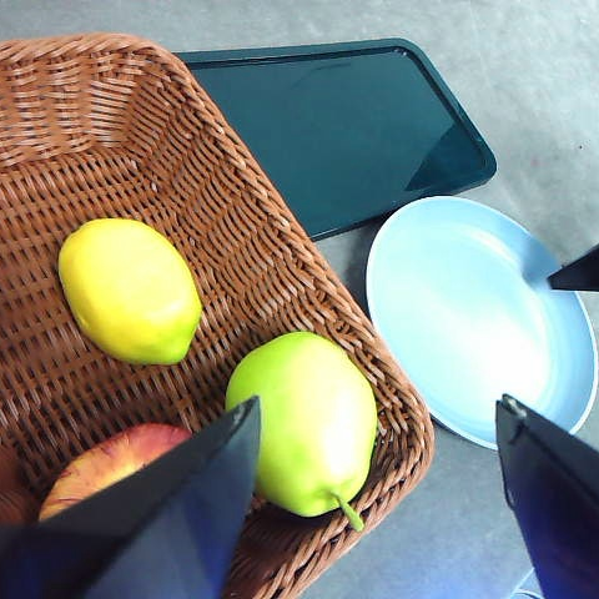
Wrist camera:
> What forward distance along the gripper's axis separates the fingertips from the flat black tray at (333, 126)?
36.2 cm
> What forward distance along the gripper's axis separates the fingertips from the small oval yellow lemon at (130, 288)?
13.6 cm
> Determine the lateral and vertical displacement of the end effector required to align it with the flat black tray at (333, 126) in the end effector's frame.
left 3.8 cm / up 4.3 cm
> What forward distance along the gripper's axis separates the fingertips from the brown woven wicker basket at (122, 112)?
25.0 cm
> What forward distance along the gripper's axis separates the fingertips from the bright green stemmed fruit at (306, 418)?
10.8 cm
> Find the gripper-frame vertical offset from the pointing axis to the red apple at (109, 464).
down 6.3 cm
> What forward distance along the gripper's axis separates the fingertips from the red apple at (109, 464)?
7.5 cm
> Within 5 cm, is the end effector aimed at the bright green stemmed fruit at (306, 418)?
nope
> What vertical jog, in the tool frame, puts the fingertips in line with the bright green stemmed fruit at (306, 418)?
down 6.4 cm
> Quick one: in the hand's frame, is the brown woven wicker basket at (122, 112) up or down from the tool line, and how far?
up 5.7 cm
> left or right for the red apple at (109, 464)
left
